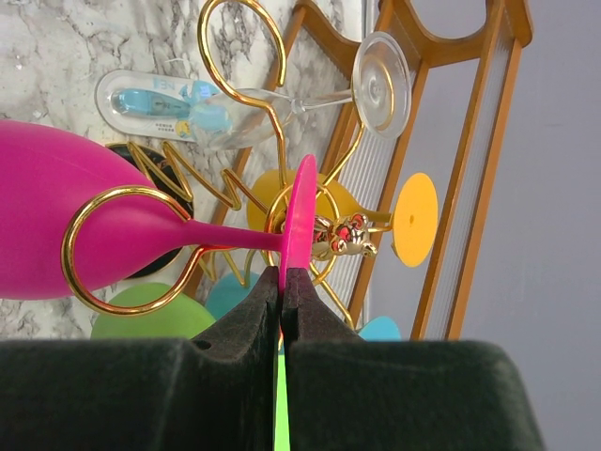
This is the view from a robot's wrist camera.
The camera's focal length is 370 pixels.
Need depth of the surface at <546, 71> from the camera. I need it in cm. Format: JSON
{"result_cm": 56}

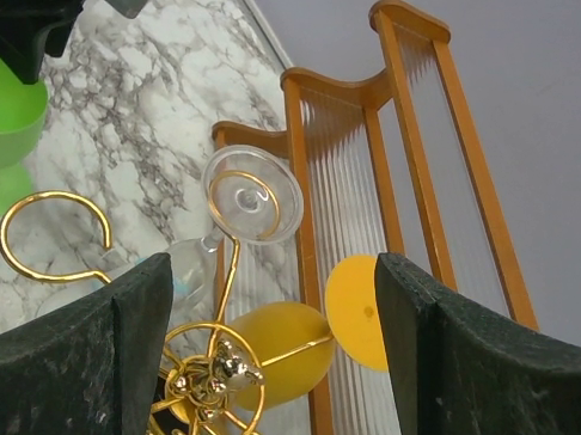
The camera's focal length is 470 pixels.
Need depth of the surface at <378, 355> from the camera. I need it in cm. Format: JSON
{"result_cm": 28}

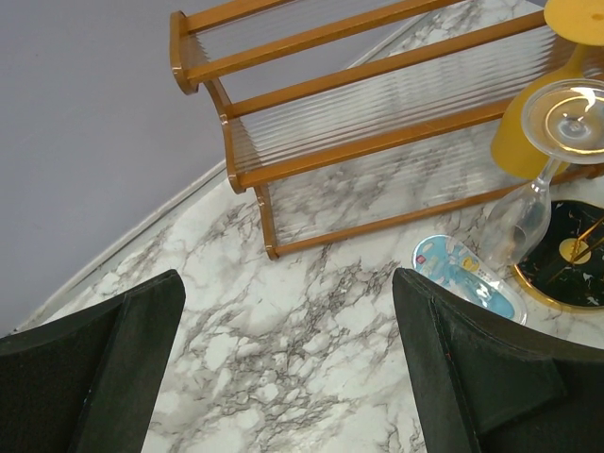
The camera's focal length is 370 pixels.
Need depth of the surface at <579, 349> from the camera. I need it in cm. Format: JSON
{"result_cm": 7}

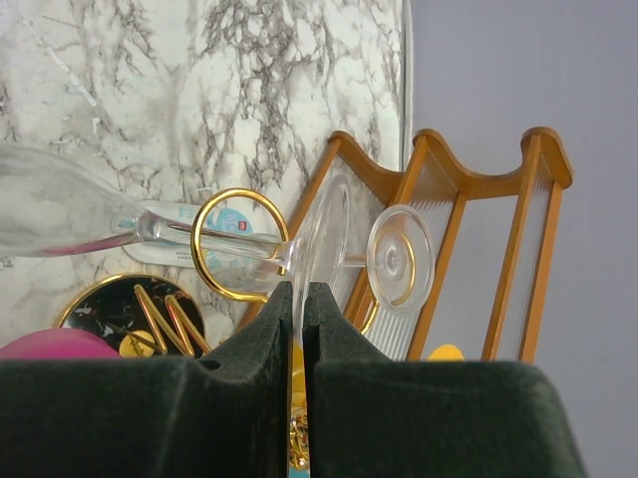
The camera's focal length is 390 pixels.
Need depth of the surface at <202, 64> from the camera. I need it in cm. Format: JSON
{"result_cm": 49}

